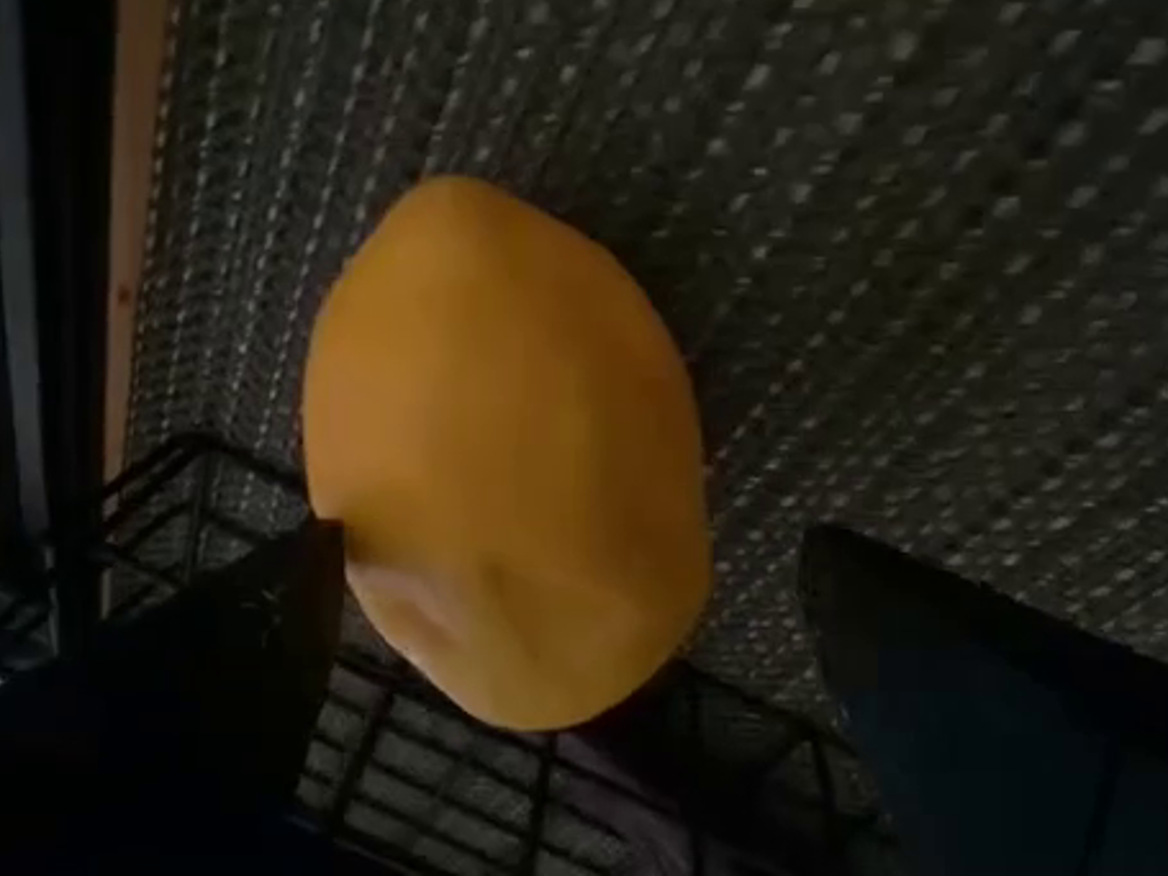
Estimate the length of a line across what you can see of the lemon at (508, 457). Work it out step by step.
Real size ≈ 7.4 cm
Edges: (387, 214), (628, 696)
Size in the image = √((628 − 387)² + (696 − 214)²) = 539 px
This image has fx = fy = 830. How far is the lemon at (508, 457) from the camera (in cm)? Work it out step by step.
Depth = focal length × real size / size in the image = 830 × 7.4 / 539 = 11.4 cm
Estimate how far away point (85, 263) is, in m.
0.145
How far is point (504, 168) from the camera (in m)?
0.115
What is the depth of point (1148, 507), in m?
0.121
